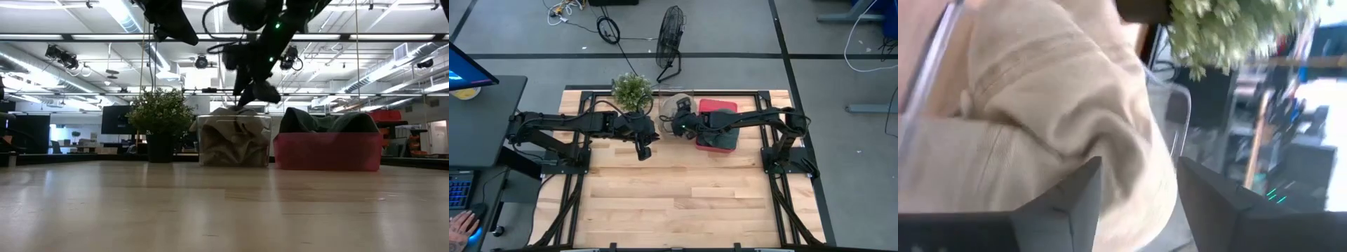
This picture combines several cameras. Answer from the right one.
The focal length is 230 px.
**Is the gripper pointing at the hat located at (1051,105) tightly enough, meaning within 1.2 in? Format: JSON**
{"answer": false}

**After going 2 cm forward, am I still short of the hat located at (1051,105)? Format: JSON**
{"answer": false}

